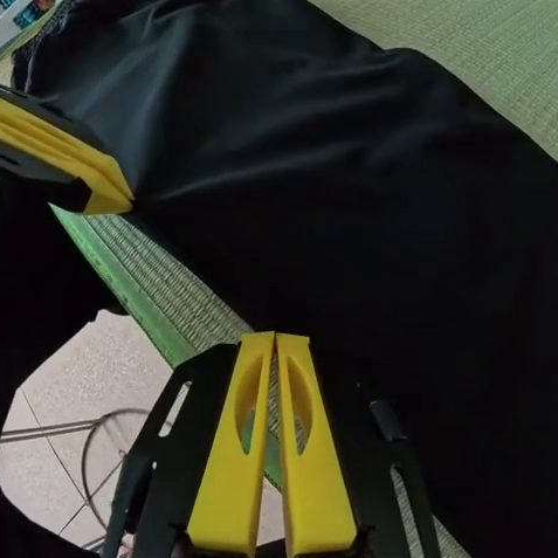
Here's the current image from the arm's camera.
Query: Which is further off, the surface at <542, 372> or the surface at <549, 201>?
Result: the surface at <549, 201>
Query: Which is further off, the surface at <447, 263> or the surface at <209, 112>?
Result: the surface at <209, 112>
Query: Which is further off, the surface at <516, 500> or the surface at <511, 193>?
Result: the surface at <511, 193>
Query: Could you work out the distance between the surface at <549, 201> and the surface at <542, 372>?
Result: 0.126 m
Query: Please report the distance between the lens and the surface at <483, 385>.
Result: 0.169 m
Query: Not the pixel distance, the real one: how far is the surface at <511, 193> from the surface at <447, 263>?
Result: 0.083 m
